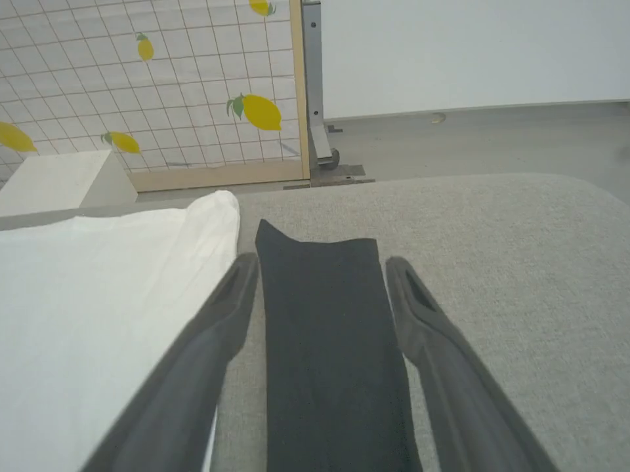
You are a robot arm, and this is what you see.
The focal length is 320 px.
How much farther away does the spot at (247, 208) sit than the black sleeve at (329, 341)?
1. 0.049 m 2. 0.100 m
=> 2. 0.100 m
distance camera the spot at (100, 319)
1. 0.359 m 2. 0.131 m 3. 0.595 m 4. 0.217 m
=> 4. 0.217 m
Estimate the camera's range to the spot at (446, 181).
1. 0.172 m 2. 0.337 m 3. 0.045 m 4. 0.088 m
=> 2. 0.337 m
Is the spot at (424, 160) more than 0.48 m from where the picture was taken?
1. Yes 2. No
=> 1. Yes
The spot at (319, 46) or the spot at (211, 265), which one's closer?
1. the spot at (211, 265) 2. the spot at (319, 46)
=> 1. the spot at (211, 265)
